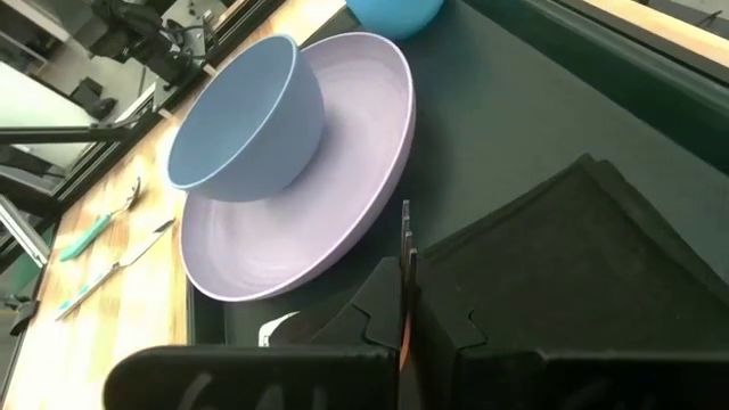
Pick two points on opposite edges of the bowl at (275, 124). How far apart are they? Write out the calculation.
Physical size ≈ 12.4 cm
Opposite edges: (196, 194), (309, 65)
Size in the image = sqrt((309 - 196)^2 + (194 - 65)^2) = 171 px
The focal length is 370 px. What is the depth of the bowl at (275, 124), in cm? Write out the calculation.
Distance = focal length * physical size / size in the image = 370 * 12.4 / 171 = 26.8 cm
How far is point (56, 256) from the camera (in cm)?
60.4
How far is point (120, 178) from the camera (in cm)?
60.7
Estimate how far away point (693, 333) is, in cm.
14.2
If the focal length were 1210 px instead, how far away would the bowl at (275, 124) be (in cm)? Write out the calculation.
Distance = focal length * physical size / size in the image = 1210 * 12.4 / 171 = 87.7 cm
